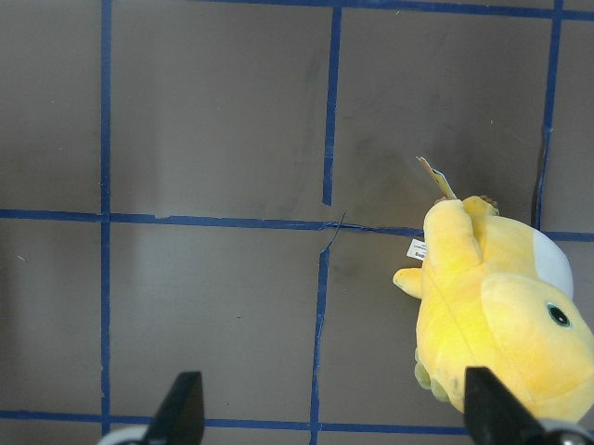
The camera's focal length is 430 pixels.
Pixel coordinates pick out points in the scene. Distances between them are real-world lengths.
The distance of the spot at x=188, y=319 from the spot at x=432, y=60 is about 38.6cm.
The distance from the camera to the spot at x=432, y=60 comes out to 45.4cm.
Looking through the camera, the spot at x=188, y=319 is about 48.3cm away.
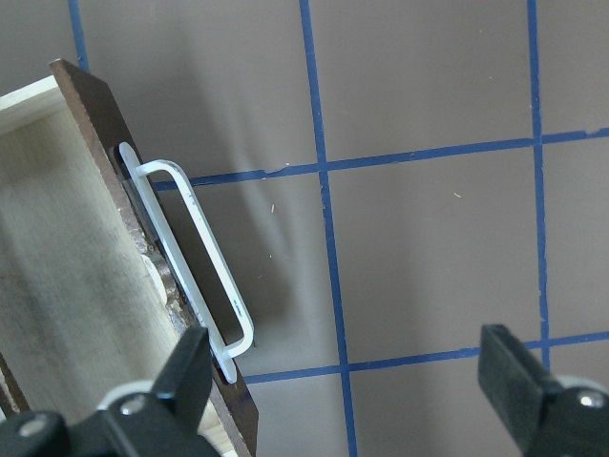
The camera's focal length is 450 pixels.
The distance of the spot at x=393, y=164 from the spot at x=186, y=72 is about 24.0cm.
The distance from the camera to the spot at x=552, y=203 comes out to 49.4cm.
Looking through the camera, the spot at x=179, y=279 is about 33.3cm away.
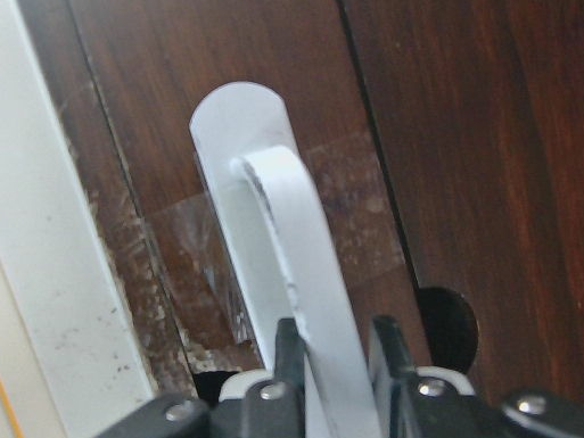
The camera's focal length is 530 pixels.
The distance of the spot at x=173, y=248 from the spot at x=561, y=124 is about 14.8cm.
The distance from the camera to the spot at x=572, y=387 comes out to 20.8cm.
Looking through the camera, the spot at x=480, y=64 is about 18.9cm away.
